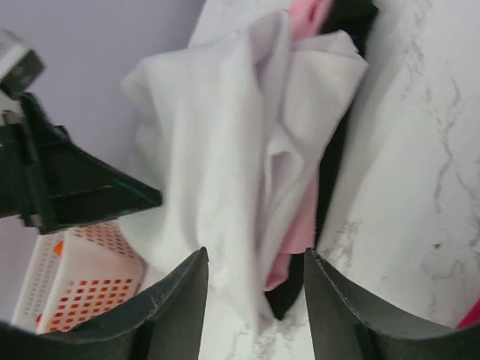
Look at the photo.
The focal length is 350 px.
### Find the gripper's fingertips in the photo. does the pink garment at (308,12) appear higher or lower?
higher

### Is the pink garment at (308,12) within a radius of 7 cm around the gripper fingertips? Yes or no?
no

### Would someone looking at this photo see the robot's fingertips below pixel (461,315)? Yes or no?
no

